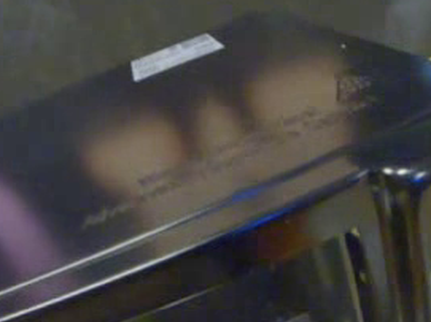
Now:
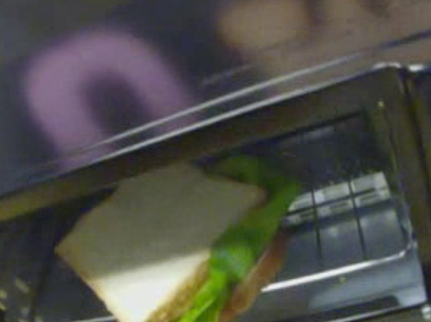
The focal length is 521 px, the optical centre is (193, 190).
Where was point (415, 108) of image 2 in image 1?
[408, 228]
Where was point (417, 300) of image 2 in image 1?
out of view
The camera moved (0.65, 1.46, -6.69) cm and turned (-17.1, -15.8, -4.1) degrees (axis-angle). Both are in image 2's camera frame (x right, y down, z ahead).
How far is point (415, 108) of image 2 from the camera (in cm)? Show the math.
Same point in image 1: (408, 228)
Lens distortion: too large to triangulate
Estimated depth ~ 16.3 cm
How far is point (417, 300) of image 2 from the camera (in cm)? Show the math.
Same point in image 1: out of view, so can't triangulate
Estimated depth ~ 25.3 cm
